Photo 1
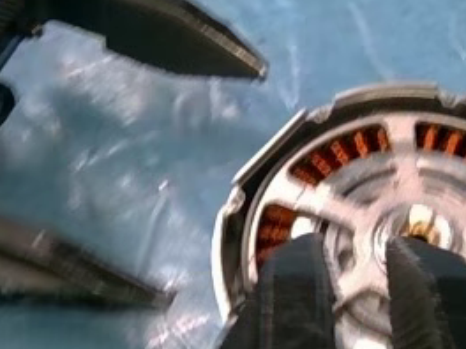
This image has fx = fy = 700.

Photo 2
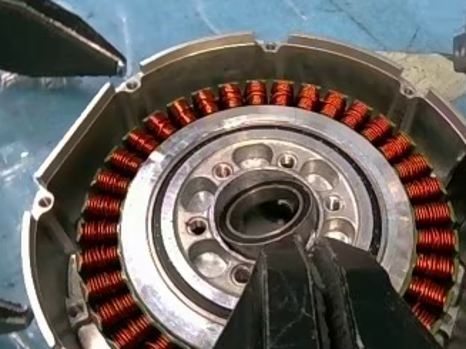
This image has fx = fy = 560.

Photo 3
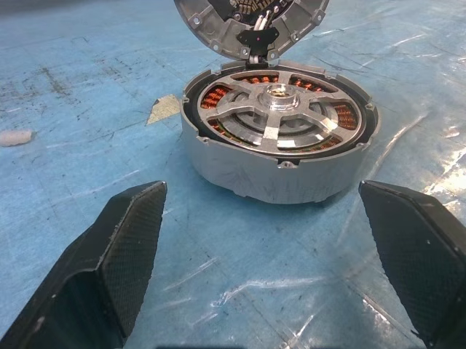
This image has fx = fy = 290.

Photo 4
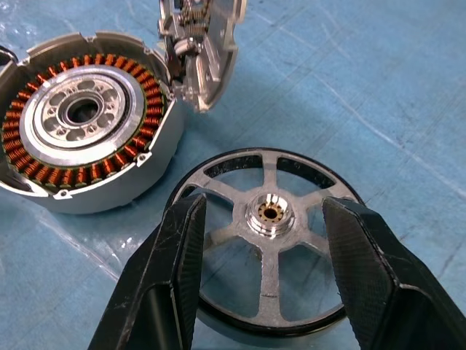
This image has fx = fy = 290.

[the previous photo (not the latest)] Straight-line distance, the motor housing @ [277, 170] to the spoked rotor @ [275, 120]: 29 millimetres.
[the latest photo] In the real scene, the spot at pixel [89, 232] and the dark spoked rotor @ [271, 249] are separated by 90 millimetres, point to point.
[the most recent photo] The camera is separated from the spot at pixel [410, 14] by 208 millimetres.
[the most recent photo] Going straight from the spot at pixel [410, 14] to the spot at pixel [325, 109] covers 118 millimetres.
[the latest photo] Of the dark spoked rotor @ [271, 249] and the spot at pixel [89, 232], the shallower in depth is the dark spoked rotor @ [271, 249].
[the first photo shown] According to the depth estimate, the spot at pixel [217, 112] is 227 millimetres from the camera.
